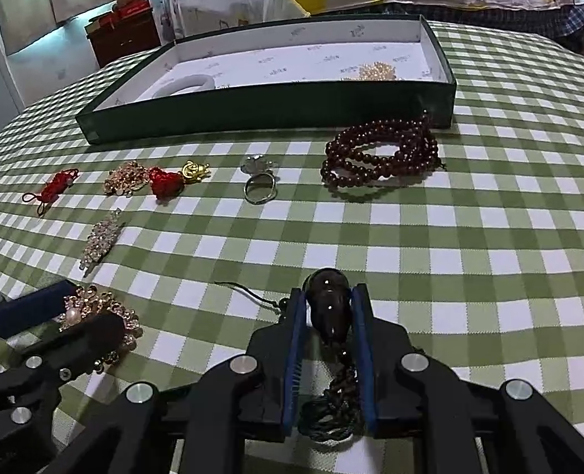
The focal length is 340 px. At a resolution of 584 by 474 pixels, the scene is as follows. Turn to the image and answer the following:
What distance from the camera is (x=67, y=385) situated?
12.6 cm

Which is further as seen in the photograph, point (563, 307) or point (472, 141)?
point (472, 141)

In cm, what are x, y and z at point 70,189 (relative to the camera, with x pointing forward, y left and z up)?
(24.2, 18.8, 3.6)

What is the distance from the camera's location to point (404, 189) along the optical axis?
0.573 feet

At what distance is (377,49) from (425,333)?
12.41 inches

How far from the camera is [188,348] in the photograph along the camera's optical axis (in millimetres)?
134

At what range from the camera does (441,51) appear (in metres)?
0.221

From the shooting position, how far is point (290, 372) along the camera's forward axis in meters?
0.080

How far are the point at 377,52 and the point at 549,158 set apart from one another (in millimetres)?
221

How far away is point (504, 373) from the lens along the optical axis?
0.100 metres

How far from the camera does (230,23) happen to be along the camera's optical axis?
778 mm

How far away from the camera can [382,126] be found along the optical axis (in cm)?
19.9

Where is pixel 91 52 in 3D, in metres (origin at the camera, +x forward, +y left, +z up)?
(1.919, 1.515, 1.304)

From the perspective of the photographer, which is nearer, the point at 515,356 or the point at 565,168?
the point at 515,356

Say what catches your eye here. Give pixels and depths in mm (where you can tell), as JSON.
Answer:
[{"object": "tray", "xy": [269, 106], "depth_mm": 223}, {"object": "red tassel charm", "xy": [170, 182], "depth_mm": 199}, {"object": "bead bracelet", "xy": [382, 161]}, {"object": "dark pendant", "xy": [330, 306], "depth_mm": 112}, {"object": "white bangle", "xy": [185, 86]}]

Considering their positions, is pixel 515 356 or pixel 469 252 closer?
pixel 515 356

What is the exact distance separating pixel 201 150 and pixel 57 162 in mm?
186

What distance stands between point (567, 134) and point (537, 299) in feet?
0.523
